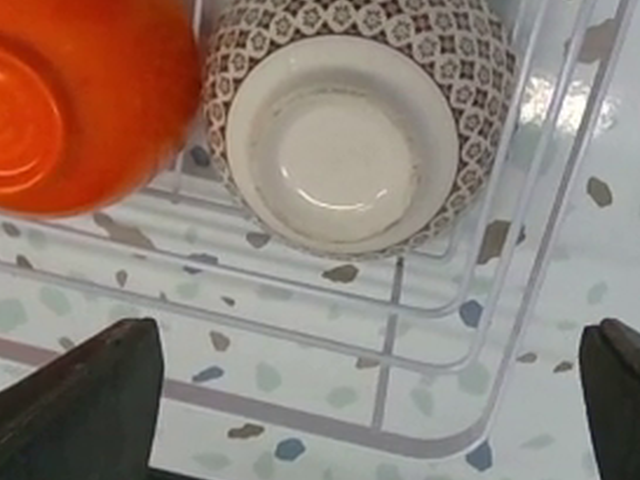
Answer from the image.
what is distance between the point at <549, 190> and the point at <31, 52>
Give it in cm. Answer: 20.1
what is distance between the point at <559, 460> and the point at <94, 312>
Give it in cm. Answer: 22.3
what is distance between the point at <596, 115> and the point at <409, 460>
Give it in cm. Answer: 18.6
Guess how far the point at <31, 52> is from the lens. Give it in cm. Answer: 29.2
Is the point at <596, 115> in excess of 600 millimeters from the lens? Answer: no
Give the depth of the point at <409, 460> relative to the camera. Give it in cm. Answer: 43.5
